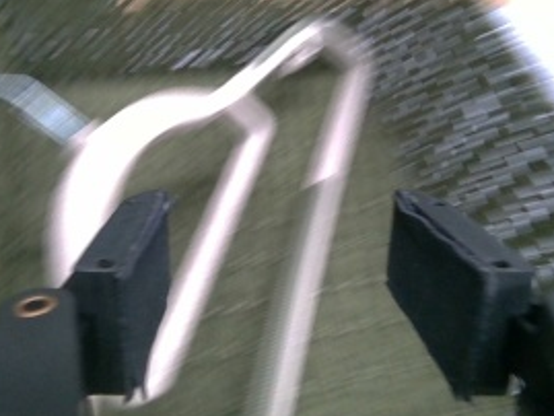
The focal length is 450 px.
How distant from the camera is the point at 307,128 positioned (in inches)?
12.37

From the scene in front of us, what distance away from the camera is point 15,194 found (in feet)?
0.81

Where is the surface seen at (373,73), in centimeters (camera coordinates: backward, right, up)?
(-34.0, 7.1, 10.1)

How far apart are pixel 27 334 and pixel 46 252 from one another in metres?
0.20

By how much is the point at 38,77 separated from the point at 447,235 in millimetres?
301

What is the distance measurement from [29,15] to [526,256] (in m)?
0.31

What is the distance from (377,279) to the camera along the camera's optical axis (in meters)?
0.27

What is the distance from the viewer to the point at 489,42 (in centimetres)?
23.4

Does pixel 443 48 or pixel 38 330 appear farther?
pixel 443 48

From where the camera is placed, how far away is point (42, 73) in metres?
0.29

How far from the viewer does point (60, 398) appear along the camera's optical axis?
49mm

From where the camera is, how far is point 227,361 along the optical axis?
0.746 ft

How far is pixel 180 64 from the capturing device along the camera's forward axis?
0.32 metres

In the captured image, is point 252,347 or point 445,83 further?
point 445,83

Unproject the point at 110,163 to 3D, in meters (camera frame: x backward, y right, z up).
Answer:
(-0.180, -0.070, 0.018)

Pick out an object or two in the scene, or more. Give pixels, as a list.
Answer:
- pale hanger (231, 194)

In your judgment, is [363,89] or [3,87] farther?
[363,89]

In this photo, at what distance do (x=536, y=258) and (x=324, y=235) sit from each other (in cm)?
10.8
